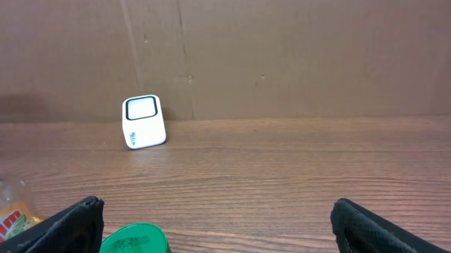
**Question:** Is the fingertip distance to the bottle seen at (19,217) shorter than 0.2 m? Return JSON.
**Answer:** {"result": false}

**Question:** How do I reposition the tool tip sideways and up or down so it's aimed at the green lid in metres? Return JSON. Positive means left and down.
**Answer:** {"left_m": 0.077, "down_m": 0.109}

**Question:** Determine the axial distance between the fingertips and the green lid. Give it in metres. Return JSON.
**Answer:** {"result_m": 0.073}

